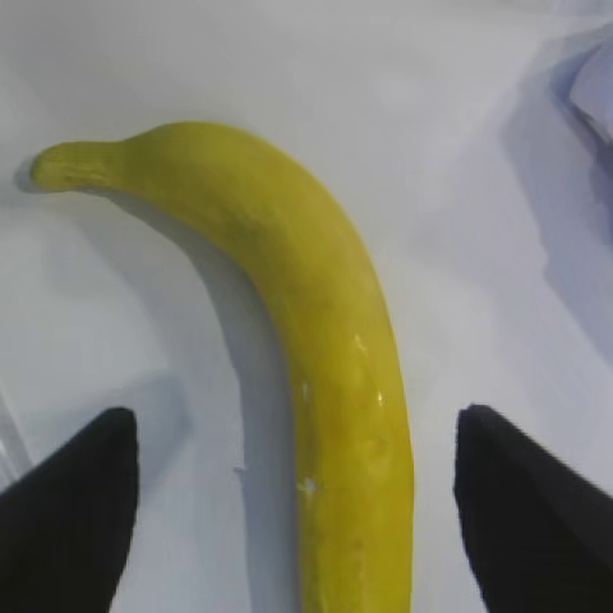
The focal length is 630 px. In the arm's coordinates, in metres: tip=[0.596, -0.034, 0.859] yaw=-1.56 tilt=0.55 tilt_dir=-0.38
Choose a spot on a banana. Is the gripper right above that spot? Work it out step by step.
Banana: pixel (211, 175)
Spot straight below the gripper: (232, 418)
Offset right in the picture ~ -0.012 m
Offset up in the picture ~ 0.073 m
Picture right, in the arm's axes = (cos(yaw), sin(yaw)) = (cos(-1.56), sin(-1.56)) = (0.011, -1.000)
Picture up, in the arm's axes = (-sin(yaw), cos(yaw)) = (1.000, 0.011)
Move = offset right * picture right + offset up * picture up = -0.012 * (0.011, -1.000) + 0.073 * (1.000, 0.011) = (0.073, 0.013) m
Target = tip + move = (0.596, -0.034) + (0.073, 0.013) = (0.669, -0.021) m
Distance to move = sqrt(0.073**2 + 0.013**2) = 0.074 m
Lined up (within 0.02 m)? 0.074 >= 0.02, so no
